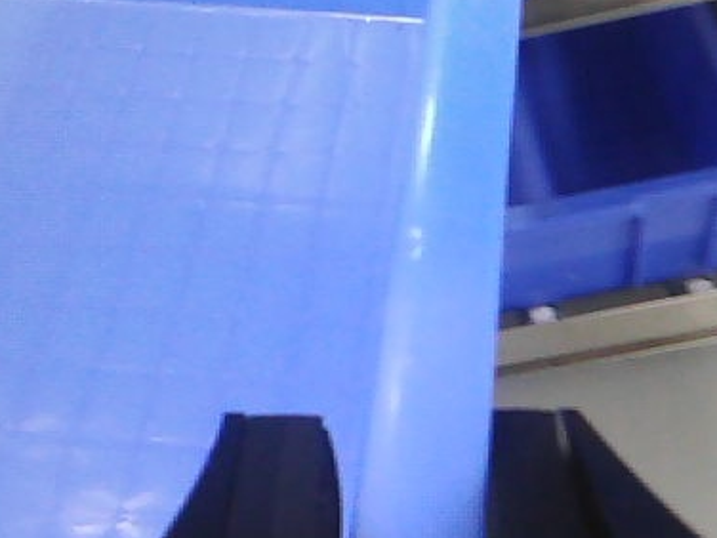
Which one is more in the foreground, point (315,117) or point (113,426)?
point (113,426)
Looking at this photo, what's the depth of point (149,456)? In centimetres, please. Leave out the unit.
26.5
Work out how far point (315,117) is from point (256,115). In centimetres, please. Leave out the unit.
2.1
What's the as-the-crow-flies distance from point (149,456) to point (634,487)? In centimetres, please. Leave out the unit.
19.3
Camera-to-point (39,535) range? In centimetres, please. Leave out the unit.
26.8
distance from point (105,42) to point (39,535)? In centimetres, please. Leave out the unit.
17.4
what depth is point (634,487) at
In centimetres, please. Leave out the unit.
9.4
